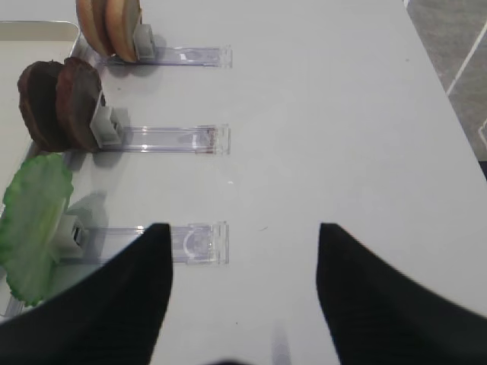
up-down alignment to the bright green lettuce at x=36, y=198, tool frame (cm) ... down 5
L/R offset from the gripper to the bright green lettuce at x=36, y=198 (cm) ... left 15
